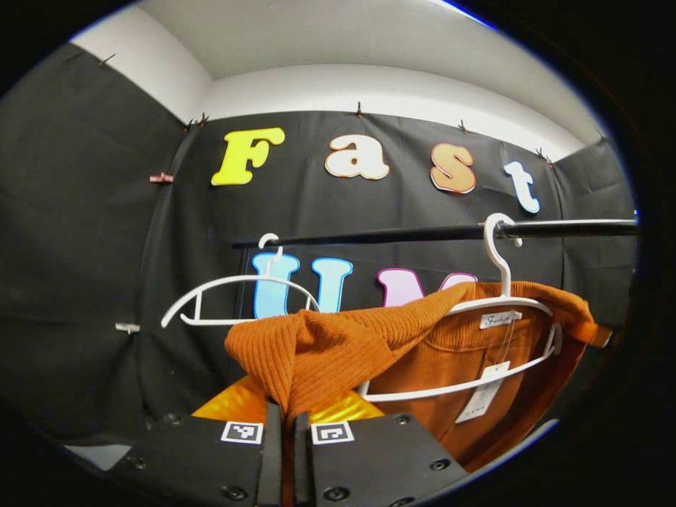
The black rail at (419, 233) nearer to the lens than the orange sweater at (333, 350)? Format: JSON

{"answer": false}

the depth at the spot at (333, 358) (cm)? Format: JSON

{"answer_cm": 11.0}

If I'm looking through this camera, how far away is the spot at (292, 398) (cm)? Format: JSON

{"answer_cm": 8.9}

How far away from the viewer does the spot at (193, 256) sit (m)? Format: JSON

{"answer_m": 0.761}

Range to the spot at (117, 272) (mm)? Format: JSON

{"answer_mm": 597}

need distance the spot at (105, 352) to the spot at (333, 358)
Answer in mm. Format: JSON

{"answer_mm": 996}

